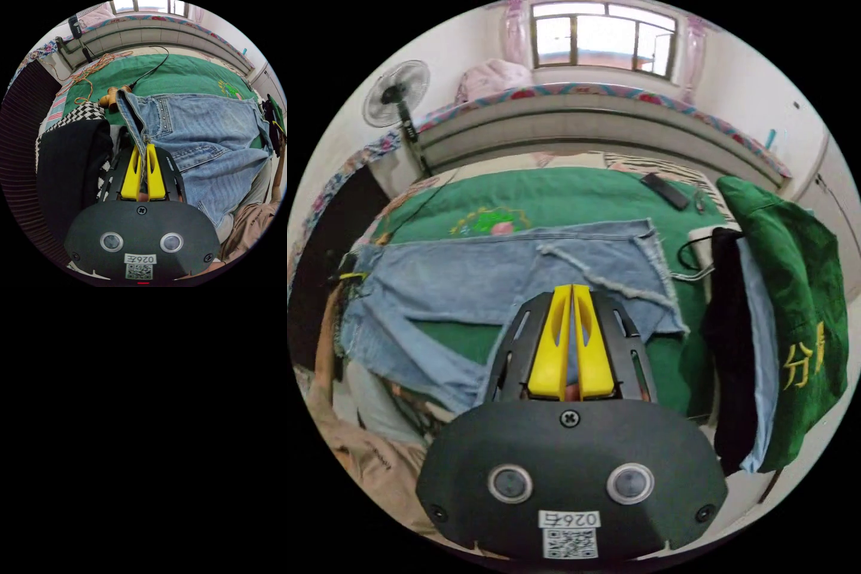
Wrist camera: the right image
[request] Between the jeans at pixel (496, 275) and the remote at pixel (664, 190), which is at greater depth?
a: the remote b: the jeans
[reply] a
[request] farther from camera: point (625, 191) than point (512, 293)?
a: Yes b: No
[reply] a
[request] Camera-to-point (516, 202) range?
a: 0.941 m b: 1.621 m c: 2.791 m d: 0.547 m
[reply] d
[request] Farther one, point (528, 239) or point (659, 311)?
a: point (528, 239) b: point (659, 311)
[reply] a
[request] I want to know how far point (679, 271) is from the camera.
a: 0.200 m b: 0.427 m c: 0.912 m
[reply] b
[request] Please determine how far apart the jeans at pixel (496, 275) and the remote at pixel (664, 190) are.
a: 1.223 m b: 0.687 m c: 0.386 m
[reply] b
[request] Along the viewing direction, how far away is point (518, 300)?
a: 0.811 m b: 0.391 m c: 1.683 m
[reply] b
